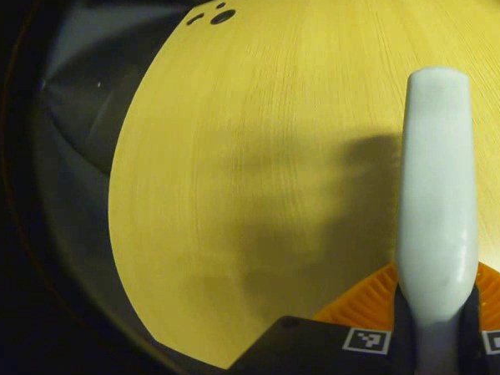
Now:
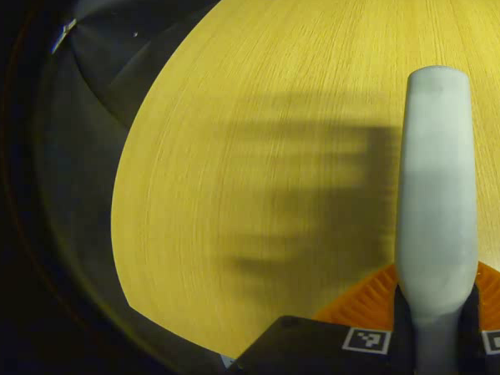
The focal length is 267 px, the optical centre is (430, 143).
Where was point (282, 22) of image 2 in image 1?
[229, 46]
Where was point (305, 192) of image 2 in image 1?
[270, 199]
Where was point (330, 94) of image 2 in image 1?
[280, 103]
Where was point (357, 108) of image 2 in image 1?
[307, 112]
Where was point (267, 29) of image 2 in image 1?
[218, 54]
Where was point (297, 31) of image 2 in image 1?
[245, 50]
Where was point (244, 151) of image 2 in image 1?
[212, 171]
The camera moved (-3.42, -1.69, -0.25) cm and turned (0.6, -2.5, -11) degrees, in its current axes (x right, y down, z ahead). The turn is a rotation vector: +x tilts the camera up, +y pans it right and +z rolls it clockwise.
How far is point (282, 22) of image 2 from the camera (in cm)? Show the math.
In image 1: (229, 46)
Lens distortion: too large to triangulate
Depth: about 32.2 cm
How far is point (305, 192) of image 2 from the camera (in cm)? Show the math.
In image 1: (270, 199)
Lens distortion: too large to triangulate
Depth: about 21.4 cm
